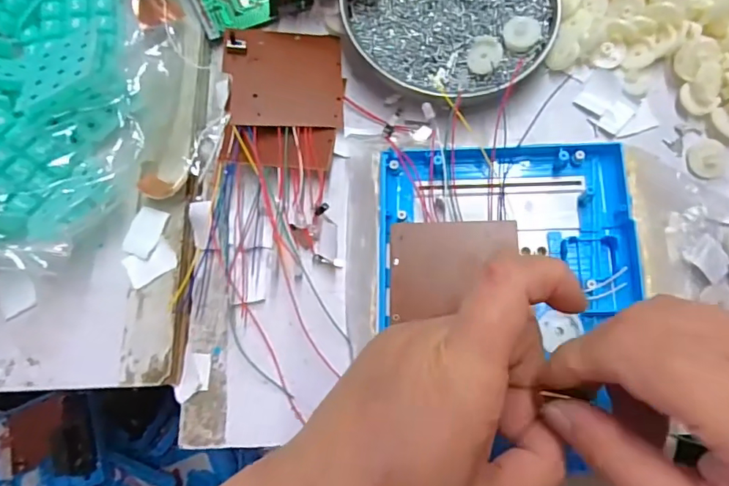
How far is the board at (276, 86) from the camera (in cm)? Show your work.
Edges: (224, 71), (342, 71)
Actual size ~ 7.5 cm
Apparent size = 342 - 224 = 118 px
Focal length ~ 510 px
Distance = focal length * actual size / apparent size = 510 * 7.5 / 118 = 32.4 cm
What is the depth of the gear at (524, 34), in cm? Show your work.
Edges: (501, 34), (541, 34)
Actual size ~ 2.5 cm
Apparent size = 541 - 501 = 40 px
Distance = focal length * actual size / apparent size = 510 * 2.5 / 40 = 31.9 cm
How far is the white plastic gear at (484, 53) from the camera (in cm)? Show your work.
Edges: (484, 35), (484, 75)
Actual size ~ 2.5 cm
Apparent size = 75 - 35 = 40 px
Distance = focal length * actual size / apparent size = 510 * 2.5 / 40 = 31.9 cm
